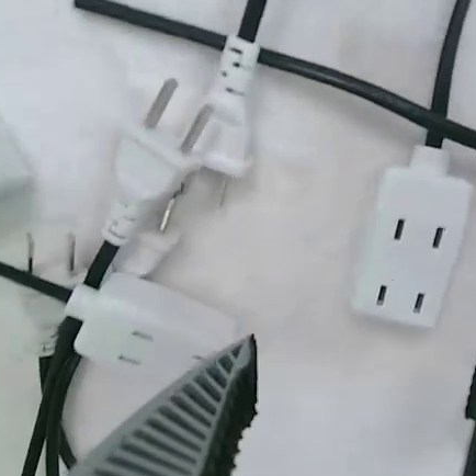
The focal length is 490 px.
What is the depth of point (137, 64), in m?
0.162
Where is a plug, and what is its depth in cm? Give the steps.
Pixel: (419, 218)
Edge pixels: (393, 320), (435, 149)
Apparent span = √((435 - 393)² + (320 - 149)²) = 176 px
True span ≈ 6.0 cm
Distance from the camera = focal length · true span / apparent span = 490 · 6.0 / 176 = 16.7 cm
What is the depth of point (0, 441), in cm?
21.2
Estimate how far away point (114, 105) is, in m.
0.167
